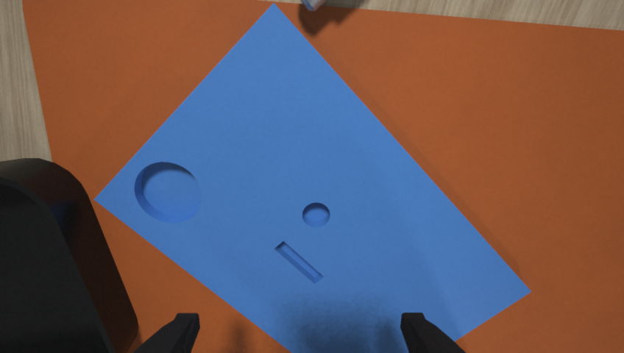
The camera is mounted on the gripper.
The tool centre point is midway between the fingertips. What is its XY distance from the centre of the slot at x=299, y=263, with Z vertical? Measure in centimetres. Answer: 1.1cm
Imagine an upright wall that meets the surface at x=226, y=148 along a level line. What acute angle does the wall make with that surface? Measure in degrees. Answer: 90 degrees
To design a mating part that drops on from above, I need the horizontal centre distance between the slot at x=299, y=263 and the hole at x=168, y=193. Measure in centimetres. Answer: 7.7cm
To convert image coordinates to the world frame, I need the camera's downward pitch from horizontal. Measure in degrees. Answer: 69 degrees
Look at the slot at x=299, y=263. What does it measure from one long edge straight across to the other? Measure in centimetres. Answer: 0.7cm
